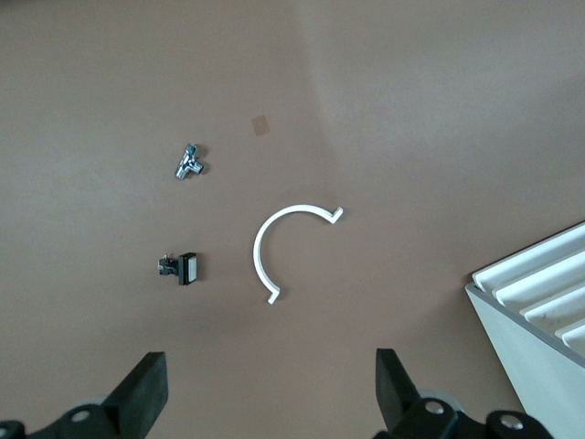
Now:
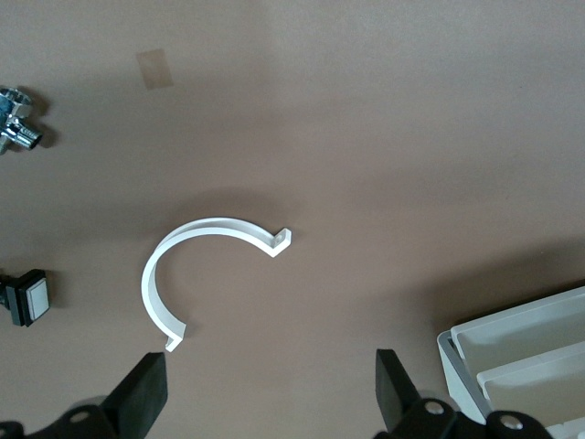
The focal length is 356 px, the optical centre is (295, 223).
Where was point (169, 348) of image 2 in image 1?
[270, 301]
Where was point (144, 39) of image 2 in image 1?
[255, 111]
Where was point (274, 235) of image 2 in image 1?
[332, 213]
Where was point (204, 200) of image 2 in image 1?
[288, 195]
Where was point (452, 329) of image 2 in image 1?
[475, 277]
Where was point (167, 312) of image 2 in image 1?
[269, 277]
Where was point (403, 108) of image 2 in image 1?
[397, 125]
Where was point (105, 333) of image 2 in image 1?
[228, 298]
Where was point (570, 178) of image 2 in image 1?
[521, 152]
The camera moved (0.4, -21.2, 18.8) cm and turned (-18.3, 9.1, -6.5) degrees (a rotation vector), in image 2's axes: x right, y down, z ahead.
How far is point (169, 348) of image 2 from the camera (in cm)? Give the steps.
In image 1: (270, 301)
Lens distortion: small
With the camera's turn undone = (270, 301) rotated by (18.3, -9.1, 6.5) degrees = (210, 180)
Parallax in y = 180 - 348 = -168 px
Pixels from centre = 180 - 223 = -43 px
Depth = (focal length × move down - pixels from centre × move ahead) / parallax = (356 × (-21.2) - (-43) × 18.8) / (-168) = (-7547.2 - (-808.4)) / (-168) = -6738.8 / (-168) = 40.1 cm
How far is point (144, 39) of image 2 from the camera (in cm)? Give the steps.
In image 1: (255, 111)
Lens distortion: small
With the camera's turn undone = (255, 111) rotated by (18.3, -9.1, 6.5) degrees = (206, -49)
Parallax in y = -49 - 39 = -88 px
Pixels from centre = -49 - 223 = -272 px
Depth = (focal length × move down - pixels from centre × move ahead) / parallax = (356 × (-21.2) - (-272) × 18.8) / (-88) = (-7547.2 - (-5113.6)) / (-88) = -2433.6 / (-88) = 27.7 cm
